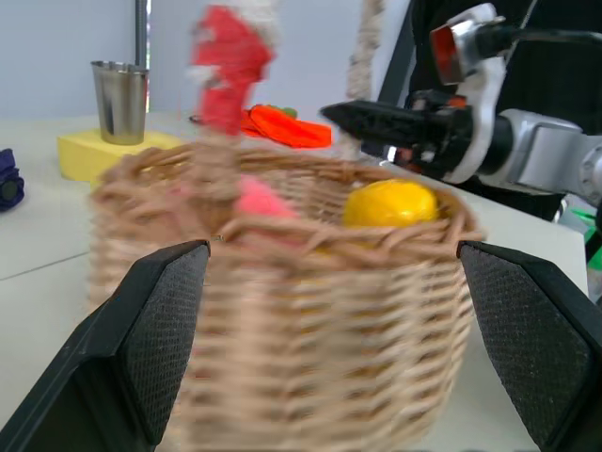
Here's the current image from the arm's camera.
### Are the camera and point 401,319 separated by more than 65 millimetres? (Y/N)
Y

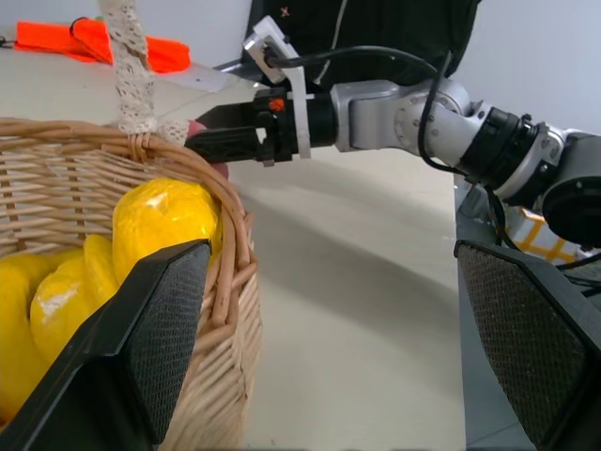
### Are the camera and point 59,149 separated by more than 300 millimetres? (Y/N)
N

